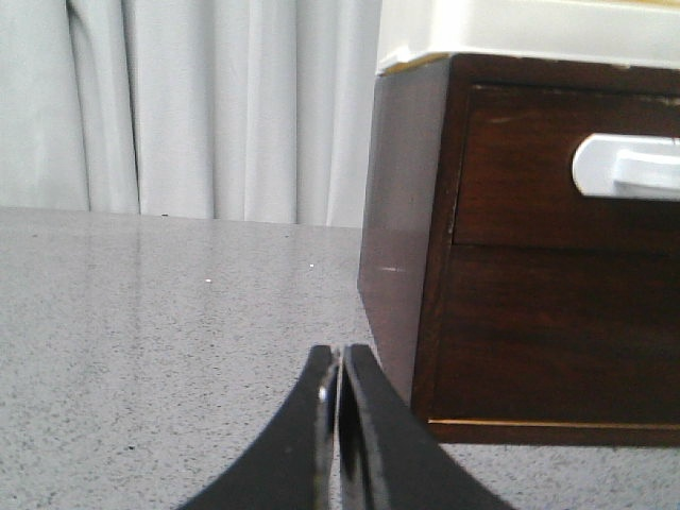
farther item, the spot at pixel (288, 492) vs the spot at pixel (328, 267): the spot at pixel (328, 267)
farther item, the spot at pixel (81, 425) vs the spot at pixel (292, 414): the spot at pixel (81, 425)
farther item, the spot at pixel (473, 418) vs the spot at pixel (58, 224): the spot at pixel (58, 224)
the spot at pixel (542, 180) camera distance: 26.6 cm
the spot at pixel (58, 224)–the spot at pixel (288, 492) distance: 71.7 cm
